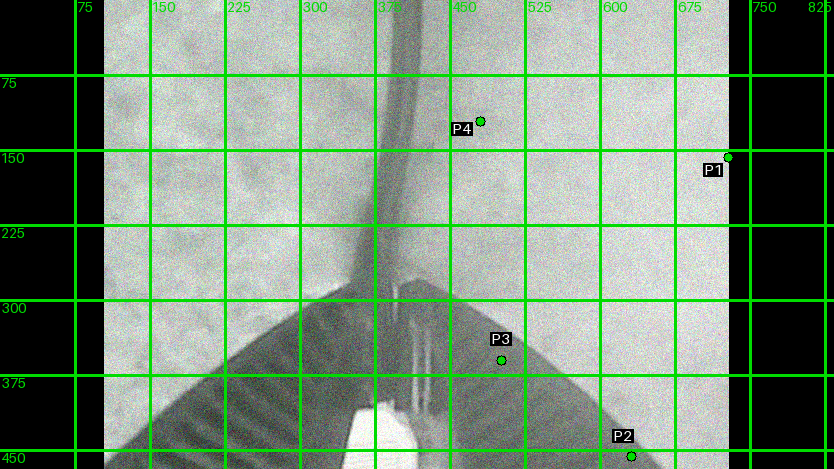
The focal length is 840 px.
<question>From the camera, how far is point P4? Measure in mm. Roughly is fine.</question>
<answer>117</answer>
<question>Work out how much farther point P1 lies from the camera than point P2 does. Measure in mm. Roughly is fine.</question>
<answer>22</answer>
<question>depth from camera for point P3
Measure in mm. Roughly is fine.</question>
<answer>110</answer>
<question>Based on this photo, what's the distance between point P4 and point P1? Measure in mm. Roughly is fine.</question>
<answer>34</answer>
